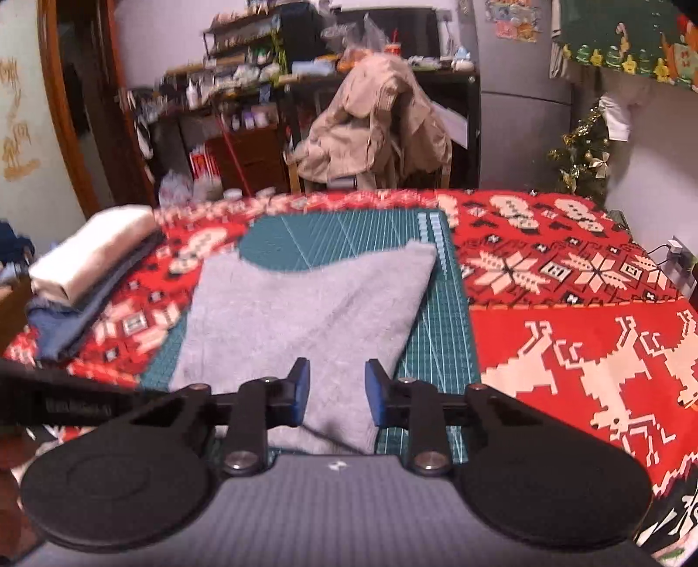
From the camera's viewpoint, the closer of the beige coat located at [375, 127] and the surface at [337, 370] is the surface at [337, 370].
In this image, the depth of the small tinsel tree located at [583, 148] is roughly 101.0 centimeters.
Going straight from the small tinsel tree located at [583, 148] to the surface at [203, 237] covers 149.1 centimeters.
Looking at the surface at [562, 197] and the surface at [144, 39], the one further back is the surface at [144, 39].
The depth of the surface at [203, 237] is 52.2 centimeters.
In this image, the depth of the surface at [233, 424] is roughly 7.0 centimeters.
